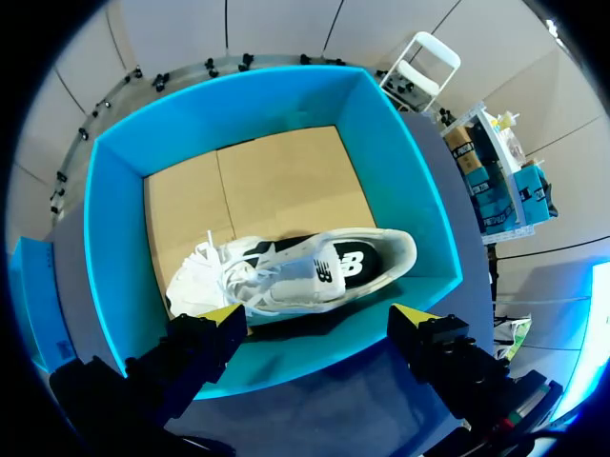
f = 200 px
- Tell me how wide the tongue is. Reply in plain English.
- Edge to edge, the tongue spans 4.2 cm.
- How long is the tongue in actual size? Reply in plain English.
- In the real world, the longest dimension of the tongue is about 6.6 cm.
